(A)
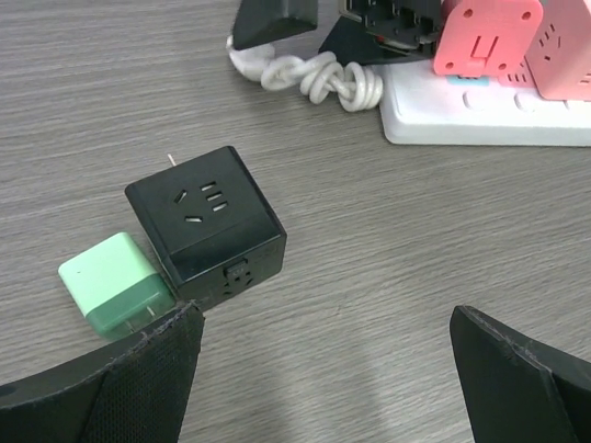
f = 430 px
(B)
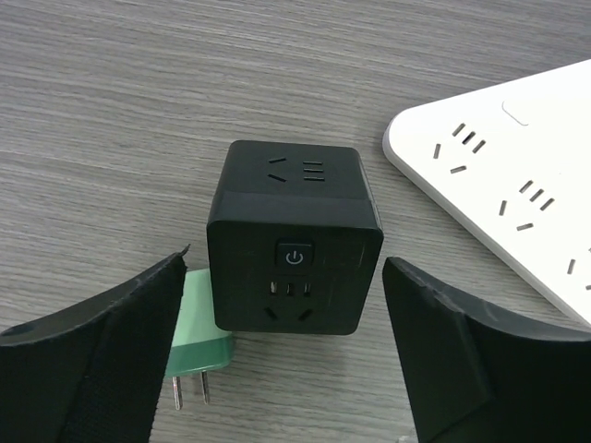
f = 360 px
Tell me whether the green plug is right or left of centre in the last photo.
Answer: Left
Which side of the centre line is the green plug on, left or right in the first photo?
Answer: Left
